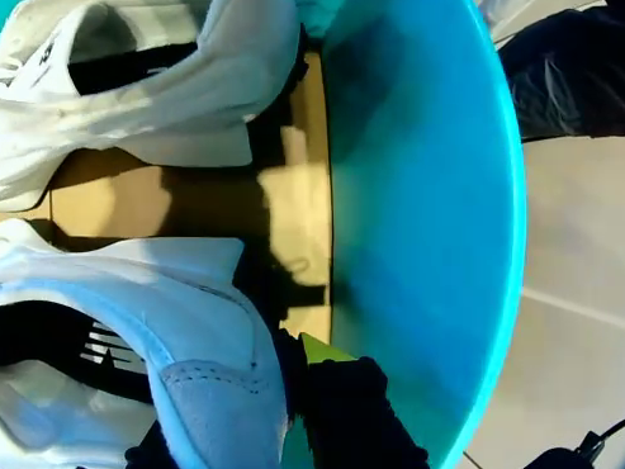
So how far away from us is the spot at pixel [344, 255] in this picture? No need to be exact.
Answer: 17 cm
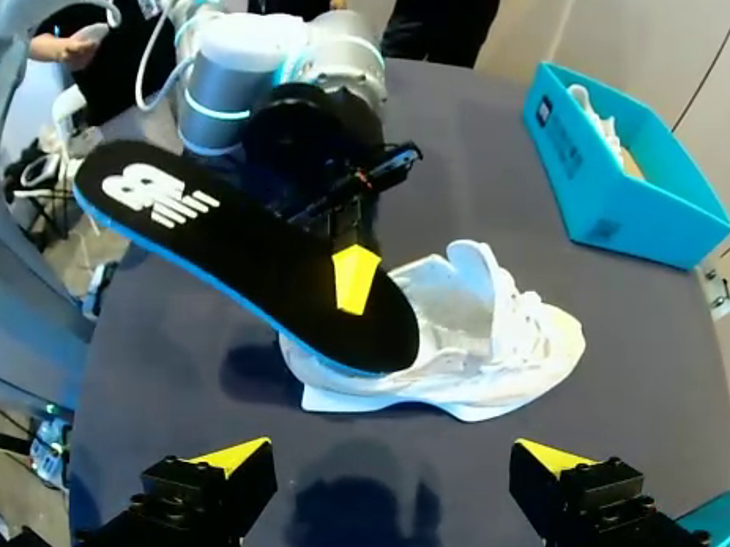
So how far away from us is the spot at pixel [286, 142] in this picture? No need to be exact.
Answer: 21 cm
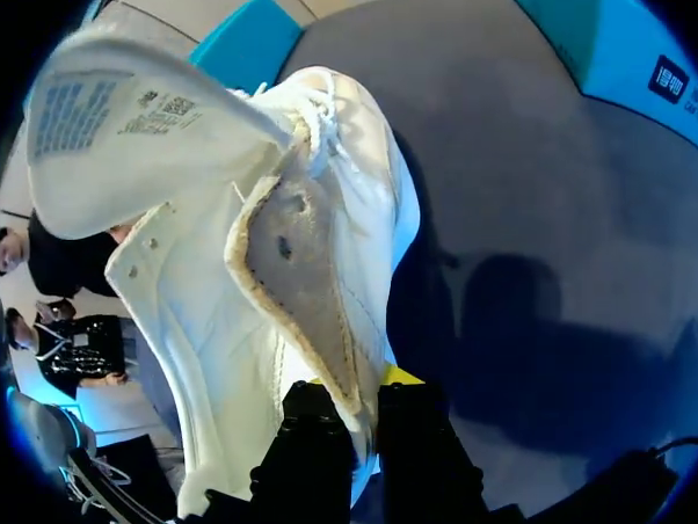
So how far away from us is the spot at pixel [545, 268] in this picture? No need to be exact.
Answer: 13 cm
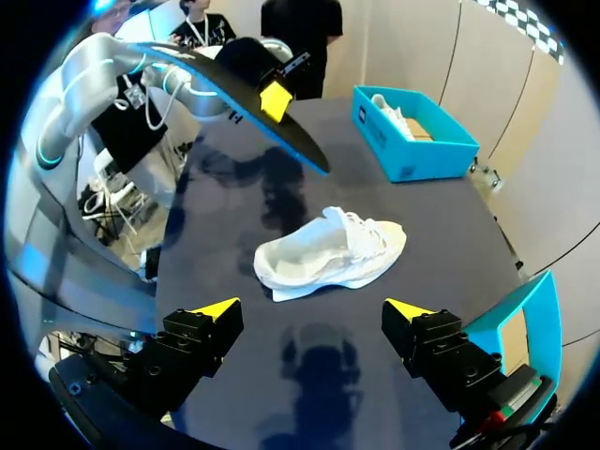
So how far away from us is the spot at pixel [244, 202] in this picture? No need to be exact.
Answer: 48 cm
